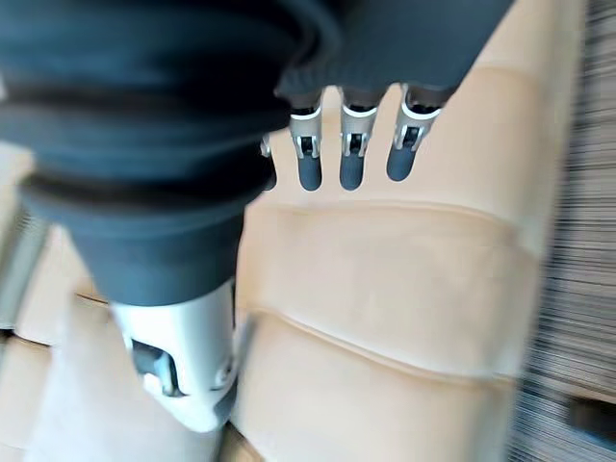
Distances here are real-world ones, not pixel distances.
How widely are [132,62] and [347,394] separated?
40.5 cm

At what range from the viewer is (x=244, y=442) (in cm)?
49.3

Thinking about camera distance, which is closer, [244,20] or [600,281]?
[244,20]

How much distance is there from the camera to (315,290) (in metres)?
0.454

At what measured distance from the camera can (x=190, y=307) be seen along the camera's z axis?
0.069 m

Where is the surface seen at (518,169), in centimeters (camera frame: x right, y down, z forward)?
(27.0, -9.0, 36.8)

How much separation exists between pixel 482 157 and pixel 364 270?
195 mm

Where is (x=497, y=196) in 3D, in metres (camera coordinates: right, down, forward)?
(0.238, -0.056, 0.357)

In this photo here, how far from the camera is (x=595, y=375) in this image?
1.630ft

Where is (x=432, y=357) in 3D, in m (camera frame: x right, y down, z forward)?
(0.152, 0.124, 0.334)

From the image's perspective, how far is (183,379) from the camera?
85 mm

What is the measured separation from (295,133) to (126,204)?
11.1cm

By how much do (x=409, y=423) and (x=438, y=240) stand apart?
20.5 centimetres

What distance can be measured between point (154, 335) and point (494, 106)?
448 mm

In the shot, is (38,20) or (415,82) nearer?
(38,20)

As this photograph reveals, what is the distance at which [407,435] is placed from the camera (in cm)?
32.6

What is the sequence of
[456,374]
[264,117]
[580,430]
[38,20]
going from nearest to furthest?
[38,20] → [264,117] → [456,374] → [580,430]

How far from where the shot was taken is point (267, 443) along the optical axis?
1.478ft

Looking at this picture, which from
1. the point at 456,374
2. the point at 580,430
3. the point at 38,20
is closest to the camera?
the point at 38,20

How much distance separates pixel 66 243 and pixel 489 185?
0.898m

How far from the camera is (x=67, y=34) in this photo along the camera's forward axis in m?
0.036

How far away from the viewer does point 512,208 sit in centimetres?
36.3

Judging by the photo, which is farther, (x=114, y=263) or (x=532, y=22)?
(x=532, y=22)
